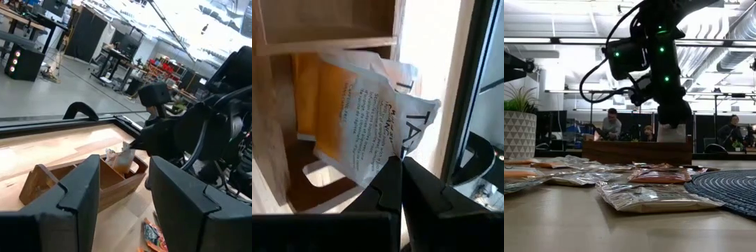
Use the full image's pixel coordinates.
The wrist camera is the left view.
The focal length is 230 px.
Q1. how far forward must the claw go to be level with the tray seen at (111, 194)
Use cm.
A1. Roughly 23.4 centimeters ahead of the tips.

Q2. Across and up/down, how far is the tray seen at (111, 194) from where the TCP is pointing in cm?
A2. Approximately 0.6 centimeters left and 18.7 centimeters down.

